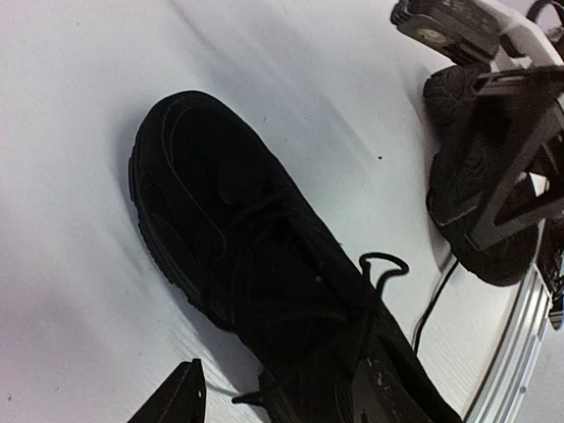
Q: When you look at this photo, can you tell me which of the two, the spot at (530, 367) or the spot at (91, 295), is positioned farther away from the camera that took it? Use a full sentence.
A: Looking at the spot at (530, 367) and the spot at (91, 295), the one further back is the spot at (530, 367).
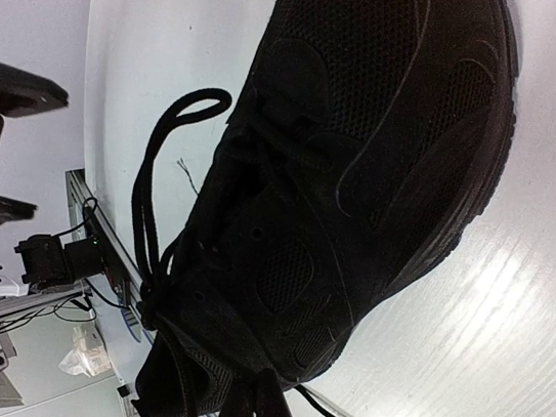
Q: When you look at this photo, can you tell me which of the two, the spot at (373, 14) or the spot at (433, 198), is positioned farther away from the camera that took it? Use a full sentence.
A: Looking at the spot at (373, 14) and the spot at (433, 198), the one further back is the spot at (433, 198).
